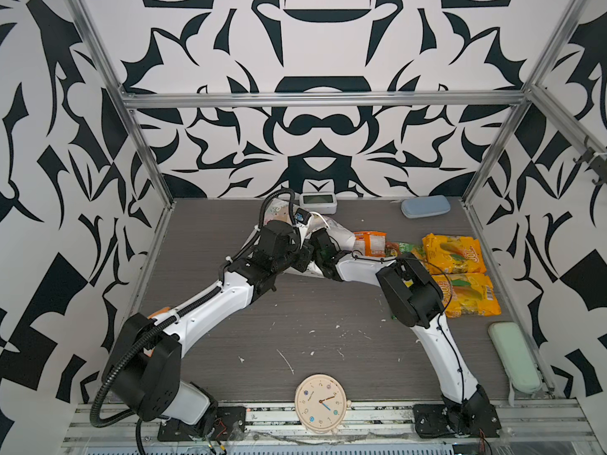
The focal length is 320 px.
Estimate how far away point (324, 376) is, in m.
0.789
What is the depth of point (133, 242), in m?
1.027
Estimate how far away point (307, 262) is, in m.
0.752
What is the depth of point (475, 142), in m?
1.093
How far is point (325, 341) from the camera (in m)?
0.889
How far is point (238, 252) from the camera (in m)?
0.664
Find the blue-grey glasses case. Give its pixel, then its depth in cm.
(411, 207), 117.5 cm
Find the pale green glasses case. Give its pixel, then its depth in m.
(521, 364), 0.813 m
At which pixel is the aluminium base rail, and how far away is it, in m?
(532, 433), 0.738 m
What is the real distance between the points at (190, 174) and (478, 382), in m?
1.084
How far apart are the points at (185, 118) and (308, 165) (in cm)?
44.3
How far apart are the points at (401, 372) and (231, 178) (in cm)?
87.3
